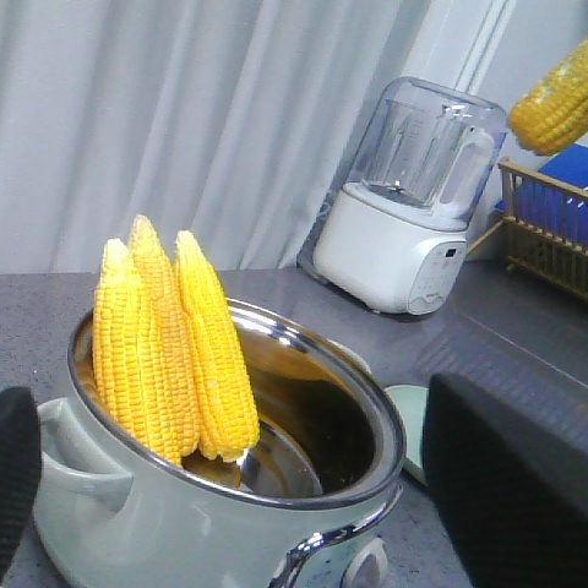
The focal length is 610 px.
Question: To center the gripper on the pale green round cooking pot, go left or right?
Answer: left

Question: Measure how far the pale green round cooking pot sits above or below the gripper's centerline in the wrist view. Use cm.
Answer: down 16.8 centimetres

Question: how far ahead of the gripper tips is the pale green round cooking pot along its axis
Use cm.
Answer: 15.1 centimetres

